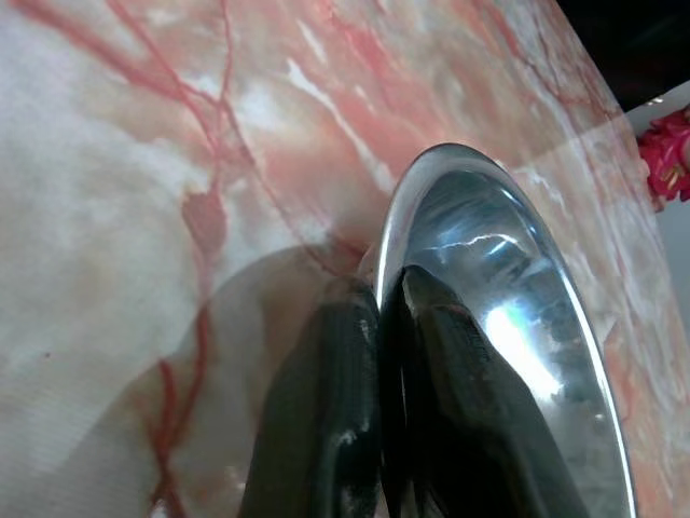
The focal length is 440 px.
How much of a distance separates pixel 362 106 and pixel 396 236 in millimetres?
117

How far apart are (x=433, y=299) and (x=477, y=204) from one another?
0.335ft

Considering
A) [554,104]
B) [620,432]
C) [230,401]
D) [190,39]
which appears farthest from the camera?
[554,104]

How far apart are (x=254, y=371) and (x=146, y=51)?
10.4 centimetres

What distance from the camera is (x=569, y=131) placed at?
0.48 meters

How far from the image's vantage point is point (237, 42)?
0.539 ft

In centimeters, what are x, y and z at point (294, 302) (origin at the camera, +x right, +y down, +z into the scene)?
(-1.7, 1.4, 14.3)

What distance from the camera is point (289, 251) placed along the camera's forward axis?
146 millimetres

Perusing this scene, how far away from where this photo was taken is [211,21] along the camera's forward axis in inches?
6.26

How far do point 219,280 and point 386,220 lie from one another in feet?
0.16

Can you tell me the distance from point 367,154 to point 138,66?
96mm

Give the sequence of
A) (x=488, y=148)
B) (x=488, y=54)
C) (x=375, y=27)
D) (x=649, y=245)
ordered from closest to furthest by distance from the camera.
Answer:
(x=375, y=27)
(x=488, y=148)
(x=488, y=54)
(x=649, y=245)

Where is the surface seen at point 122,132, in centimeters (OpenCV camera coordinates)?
(-6.3, -3.5, 12.0)

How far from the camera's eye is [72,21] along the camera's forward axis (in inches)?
4.82

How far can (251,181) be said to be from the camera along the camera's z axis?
145 mm

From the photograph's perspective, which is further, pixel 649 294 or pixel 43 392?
pixel 649 294

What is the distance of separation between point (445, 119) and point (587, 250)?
0.20 m

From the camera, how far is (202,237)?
125 millimetres

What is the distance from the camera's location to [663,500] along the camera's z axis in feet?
1.01

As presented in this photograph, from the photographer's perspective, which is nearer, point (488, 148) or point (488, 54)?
point (488, 148)

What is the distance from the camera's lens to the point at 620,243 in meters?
0.47

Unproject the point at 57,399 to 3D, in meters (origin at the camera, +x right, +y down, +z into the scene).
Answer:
(-0.059, 0.028, 0.088)

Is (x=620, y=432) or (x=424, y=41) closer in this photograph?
(x=620, y=432)
